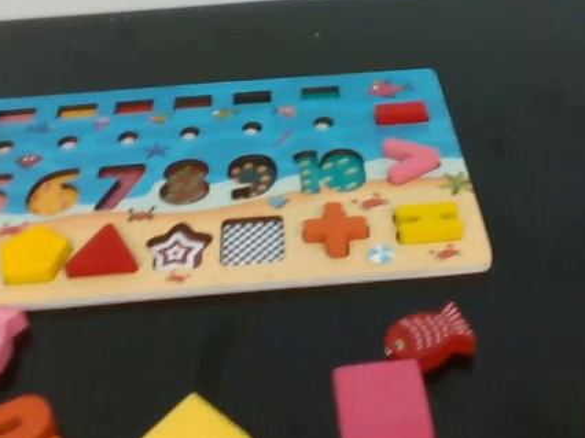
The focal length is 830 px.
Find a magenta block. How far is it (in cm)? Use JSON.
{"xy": [383, 402], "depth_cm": 33.4}
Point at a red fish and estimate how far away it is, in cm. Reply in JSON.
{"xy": [429, 335], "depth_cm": 39.2}
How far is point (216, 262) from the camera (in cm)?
44.9
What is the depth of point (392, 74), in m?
0.584
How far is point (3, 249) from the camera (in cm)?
44.8
